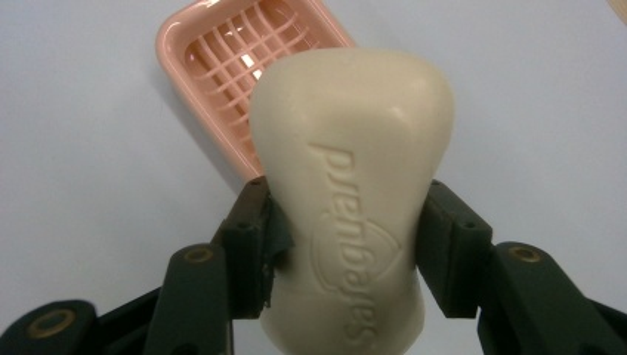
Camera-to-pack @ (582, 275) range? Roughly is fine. not in this picture
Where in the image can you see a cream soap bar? (352, 193)
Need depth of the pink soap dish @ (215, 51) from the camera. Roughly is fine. roughly 17 cm
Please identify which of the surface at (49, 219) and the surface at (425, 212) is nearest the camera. the surface at (425, 212)
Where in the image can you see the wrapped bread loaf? not found
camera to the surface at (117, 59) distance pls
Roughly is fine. roughly 17 cm
